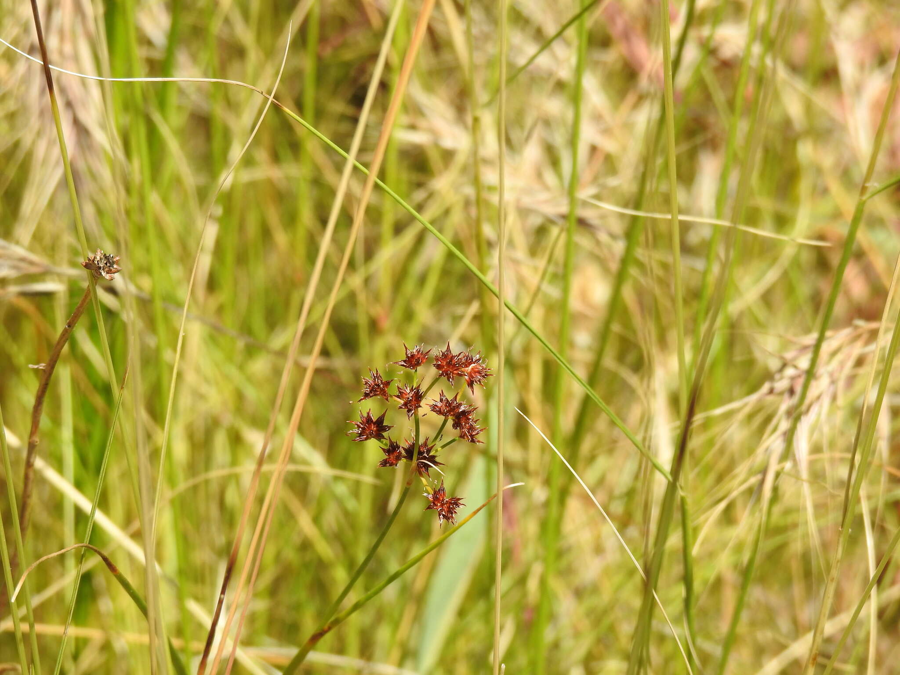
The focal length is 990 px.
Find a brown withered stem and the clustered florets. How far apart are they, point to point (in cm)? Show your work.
Brown withered stem: pixel (41, 408), depth ≈ 24.0 cm
Clustered florets: pixel (413, 406), depth ≈ 23.6 cm
Difference across the image ≈ 9.0 cm
Depth difference = 24.0 − 23.6 = 0.4 cm
Distance = √(difference across the image² + depth difference²) = √(9.0² + 0.4²) = 9.0 cm
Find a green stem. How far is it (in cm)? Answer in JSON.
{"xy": [380, 535], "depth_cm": 21.4}
